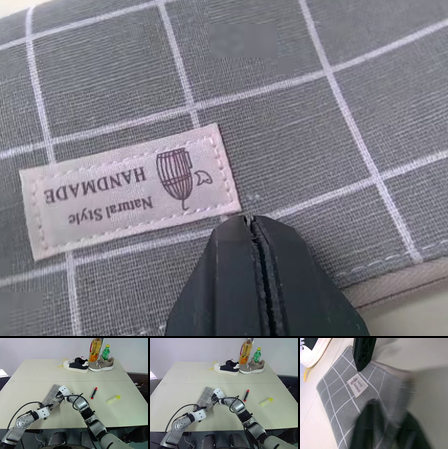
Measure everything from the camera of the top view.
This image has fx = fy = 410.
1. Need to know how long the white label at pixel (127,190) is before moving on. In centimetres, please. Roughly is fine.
5 centimetres.
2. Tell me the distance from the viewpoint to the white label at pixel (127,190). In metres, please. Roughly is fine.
0.10 metres.
